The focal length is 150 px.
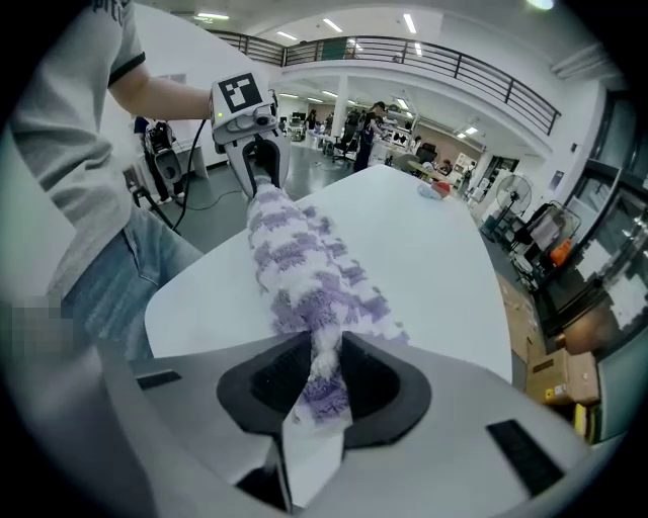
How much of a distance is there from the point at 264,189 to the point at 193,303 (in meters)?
0.194

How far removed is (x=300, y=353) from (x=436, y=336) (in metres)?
0.207

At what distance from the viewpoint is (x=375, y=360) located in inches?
2.66

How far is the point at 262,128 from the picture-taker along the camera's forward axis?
0.190 metres

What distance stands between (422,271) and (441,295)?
0.057 meters

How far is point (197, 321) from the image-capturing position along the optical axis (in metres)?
0.151

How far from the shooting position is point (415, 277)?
248 mm

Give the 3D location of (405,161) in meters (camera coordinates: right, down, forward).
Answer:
(1.280, -1.563, 2.079)

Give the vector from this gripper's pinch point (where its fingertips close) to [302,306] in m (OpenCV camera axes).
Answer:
(-0.012, -0.015, 0.008)

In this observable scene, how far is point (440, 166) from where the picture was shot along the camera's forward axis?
12.568ft

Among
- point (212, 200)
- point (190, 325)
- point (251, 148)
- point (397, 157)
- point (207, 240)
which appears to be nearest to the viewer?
point (190, 325)

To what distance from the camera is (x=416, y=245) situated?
31.3 centimetres

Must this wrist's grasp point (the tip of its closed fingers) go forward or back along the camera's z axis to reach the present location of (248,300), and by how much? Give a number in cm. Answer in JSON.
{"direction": "forward", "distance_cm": 7.8}

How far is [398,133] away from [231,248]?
16.905ft

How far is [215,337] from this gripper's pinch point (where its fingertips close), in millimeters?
136

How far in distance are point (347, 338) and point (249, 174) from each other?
0.253 m

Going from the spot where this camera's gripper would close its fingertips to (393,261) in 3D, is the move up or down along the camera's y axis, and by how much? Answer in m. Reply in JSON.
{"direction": "up", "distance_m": 0.046}

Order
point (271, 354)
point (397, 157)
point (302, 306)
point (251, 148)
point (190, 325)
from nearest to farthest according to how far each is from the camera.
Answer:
point (271, 354) < point (302, 306) < point (190, 325) < point (251, 148) < point (397, 157)

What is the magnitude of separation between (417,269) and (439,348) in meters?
0.142

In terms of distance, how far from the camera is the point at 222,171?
2533mm

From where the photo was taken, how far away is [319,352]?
100 mm

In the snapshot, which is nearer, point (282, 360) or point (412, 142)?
point (282, 360)

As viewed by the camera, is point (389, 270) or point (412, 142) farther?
point (412, 142)

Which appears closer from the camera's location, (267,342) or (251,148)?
(267,342)

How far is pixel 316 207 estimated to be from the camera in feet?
1.095

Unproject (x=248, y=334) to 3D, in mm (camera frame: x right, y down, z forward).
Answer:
(-91, 90, 156)

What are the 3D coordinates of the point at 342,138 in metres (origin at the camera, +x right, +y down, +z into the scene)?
(0.420, -3.103, 3.364)
